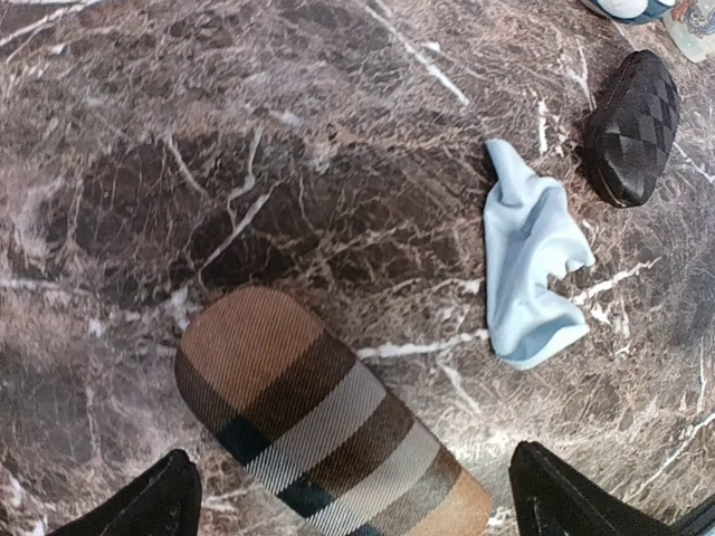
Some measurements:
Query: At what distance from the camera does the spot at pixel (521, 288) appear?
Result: 16.6 centimeters.
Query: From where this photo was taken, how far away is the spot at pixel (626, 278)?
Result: 20.7 centimeters.
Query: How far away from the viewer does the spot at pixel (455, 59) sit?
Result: 19.6 centimeters.
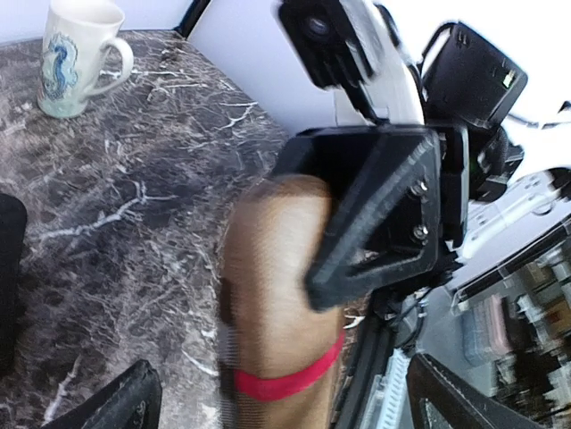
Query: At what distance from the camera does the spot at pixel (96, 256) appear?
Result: 25.9 centimeters.
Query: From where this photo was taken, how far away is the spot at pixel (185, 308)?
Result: 28.9 centimeters.
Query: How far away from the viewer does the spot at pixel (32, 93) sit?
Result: 29.4 centimeters.
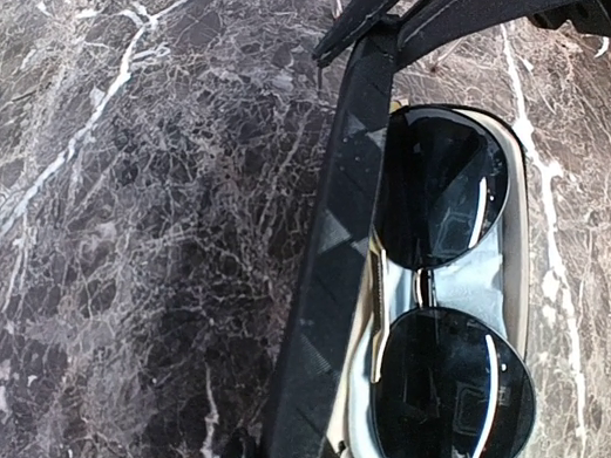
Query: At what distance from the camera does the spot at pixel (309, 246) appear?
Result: 8.3 centimeters.
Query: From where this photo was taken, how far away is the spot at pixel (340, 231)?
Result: 8.3 centimeters.
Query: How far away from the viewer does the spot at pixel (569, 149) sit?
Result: 19.6 centimeters.
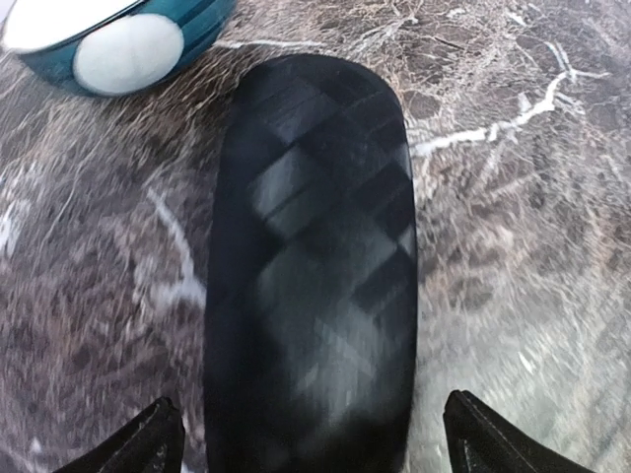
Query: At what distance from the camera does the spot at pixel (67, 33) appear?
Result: 8.0 centimeters.
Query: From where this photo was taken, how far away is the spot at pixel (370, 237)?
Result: 8.9 centimeters.
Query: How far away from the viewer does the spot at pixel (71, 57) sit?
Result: 8.5 centimeters.
